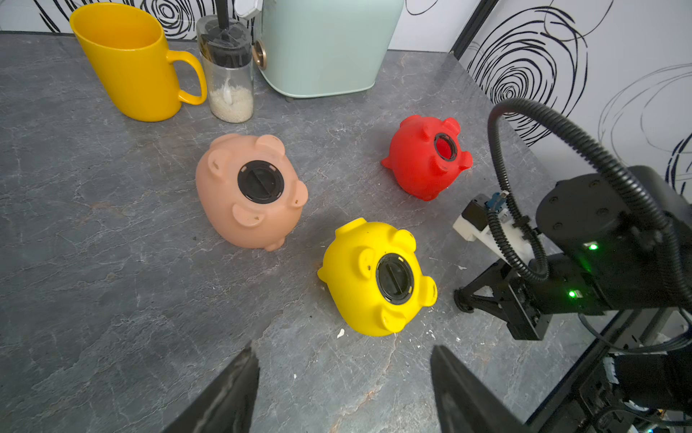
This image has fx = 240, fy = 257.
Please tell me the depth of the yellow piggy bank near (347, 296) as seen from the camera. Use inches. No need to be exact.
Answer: Estimated at 9 inches.
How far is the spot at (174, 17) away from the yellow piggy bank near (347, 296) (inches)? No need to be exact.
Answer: About 21 inches.
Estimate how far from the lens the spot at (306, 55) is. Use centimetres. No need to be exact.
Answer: I'd say 37 centimetres.
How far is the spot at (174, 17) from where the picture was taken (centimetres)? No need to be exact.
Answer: Around 43 centimetres.
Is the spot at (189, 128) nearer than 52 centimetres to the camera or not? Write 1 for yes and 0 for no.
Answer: 1
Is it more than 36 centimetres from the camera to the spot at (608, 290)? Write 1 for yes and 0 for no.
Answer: 0
